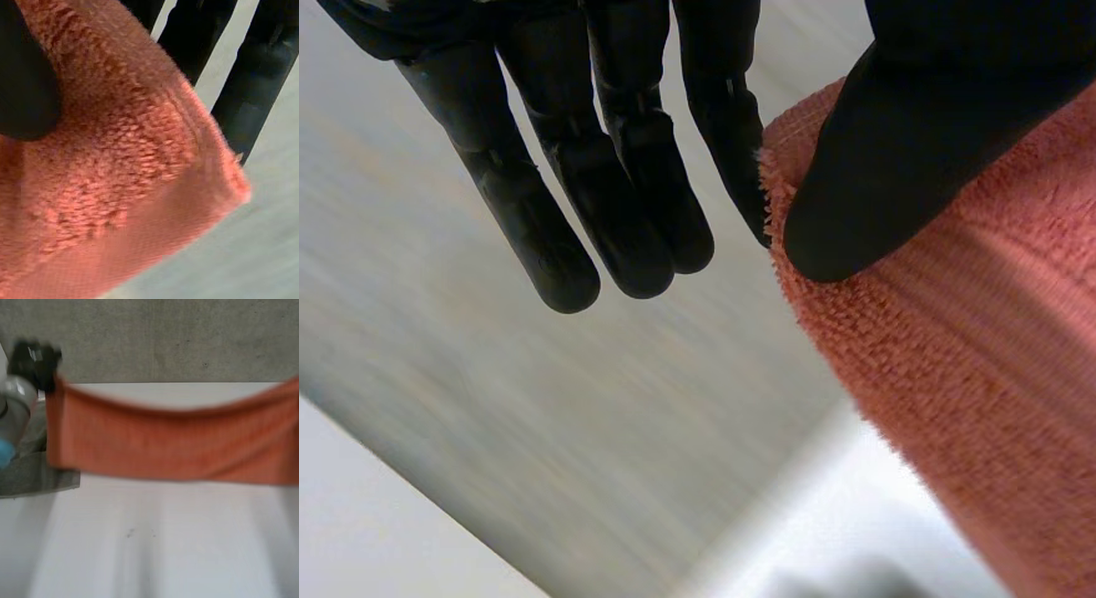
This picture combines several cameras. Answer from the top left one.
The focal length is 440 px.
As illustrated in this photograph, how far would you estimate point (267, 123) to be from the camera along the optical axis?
1.944 feet

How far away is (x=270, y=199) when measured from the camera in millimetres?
620

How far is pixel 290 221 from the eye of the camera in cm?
62.8

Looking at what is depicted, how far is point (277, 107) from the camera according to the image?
58.7 centimetres

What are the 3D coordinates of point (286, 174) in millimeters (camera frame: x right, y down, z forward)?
(180, 34, 611)

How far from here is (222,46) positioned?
568 mm

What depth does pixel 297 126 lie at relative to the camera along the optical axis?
593mm

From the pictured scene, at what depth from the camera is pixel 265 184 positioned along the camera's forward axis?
615 mm

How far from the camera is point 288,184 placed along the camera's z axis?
61.4cm

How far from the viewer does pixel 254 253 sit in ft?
2.109

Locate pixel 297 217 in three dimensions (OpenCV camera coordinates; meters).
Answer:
(0.200, 0.094, 0.626)
